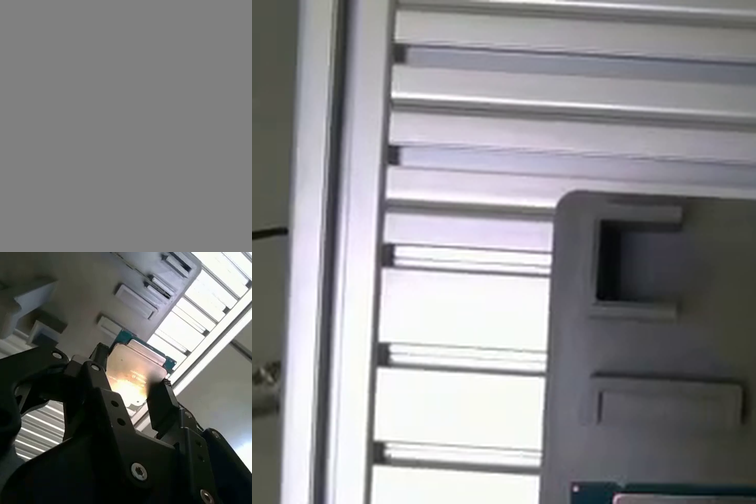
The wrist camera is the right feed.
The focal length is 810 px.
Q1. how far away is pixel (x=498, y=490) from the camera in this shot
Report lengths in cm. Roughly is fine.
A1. It's 32 centimeters away.

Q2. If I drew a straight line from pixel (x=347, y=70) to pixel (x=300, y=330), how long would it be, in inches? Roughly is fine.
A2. Around 4 inches.

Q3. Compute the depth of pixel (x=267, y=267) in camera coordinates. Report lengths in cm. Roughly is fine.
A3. Depth: 123 centimeters.

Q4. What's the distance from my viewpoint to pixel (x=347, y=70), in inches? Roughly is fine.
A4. Close to 14 inches.

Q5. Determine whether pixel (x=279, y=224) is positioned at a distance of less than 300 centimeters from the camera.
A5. yes

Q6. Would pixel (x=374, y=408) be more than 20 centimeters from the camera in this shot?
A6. yes

